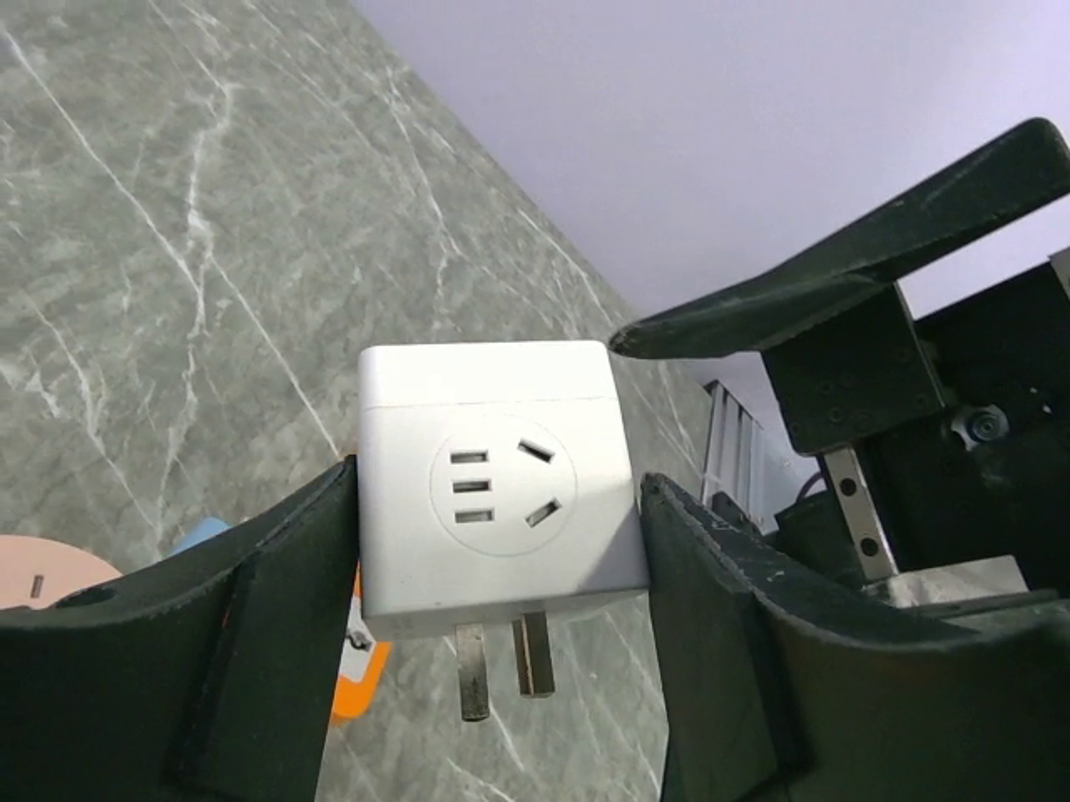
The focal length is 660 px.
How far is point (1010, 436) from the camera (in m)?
0.182
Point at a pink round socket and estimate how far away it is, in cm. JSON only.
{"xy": [42, 572], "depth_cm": 22.0}
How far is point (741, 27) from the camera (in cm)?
58.2
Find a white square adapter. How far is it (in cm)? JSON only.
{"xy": [499, 517], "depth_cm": 13.1}
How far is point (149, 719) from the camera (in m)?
0.064
